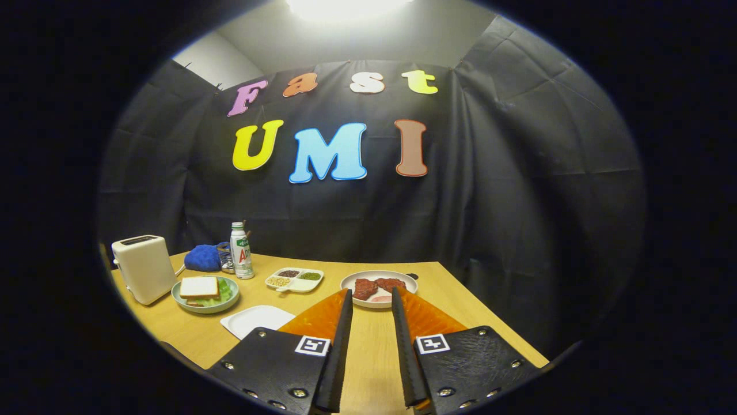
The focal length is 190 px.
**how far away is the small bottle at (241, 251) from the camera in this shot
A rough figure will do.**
That's 18 inches.

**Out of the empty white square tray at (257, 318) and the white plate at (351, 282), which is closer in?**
Going with the empty white square tray.

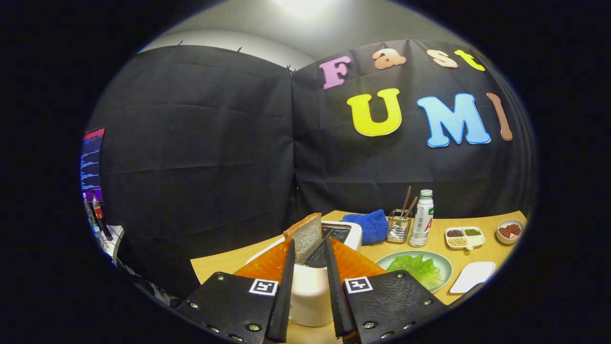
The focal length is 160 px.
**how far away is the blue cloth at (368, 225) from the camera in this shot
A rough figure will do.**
That's 18 inches.

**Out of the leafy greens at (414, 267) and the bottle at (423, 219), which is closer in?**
Going with the leafy greens.

